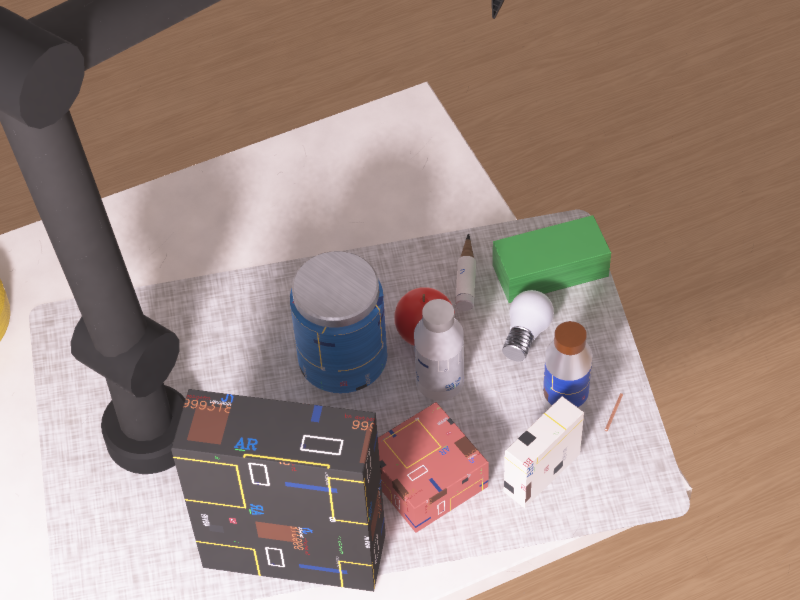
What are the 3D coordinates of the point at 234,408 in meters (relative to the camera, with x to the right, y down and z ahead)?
(-0.139, 0.091, 1.451)

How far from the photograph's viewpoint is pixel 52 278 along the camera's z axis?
1.809 meters

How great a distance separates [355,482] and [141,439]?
11.95 inches

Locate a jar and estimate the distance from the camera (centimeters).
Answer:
(339, 322), 161.3 centimeters

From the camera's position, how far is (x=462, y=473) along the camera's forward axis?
5.240ft

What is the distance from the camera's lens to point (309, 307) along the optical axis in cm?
161.8

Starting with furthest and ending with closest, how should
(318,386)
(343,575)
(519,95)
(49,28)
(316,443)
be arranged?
(519,95) → (318,386) → (343,575) → (316,443) → (49,28)

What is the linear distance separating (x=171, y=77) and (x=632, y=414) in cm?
136.9

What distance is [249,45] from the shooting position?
2.856 meters

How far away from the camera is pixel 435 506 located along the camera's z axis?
1600 millimetres

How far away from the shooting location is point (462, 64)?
2814 mm

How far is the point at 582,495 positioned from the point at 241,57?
141.0cm

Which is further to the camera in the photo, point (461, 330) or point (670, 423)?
point (670, 423)

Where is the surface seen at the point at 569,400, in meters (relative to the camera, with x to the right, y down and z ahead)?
(0.163, 0.097, 1.659)

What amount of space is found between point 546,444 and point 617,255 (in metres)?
1.030

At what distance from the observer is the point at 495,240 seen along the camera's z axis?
1766 mm

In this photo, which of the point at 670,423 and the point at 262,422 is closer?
the point at 262,422

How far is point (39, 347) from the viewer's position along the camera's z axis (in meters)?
1.756
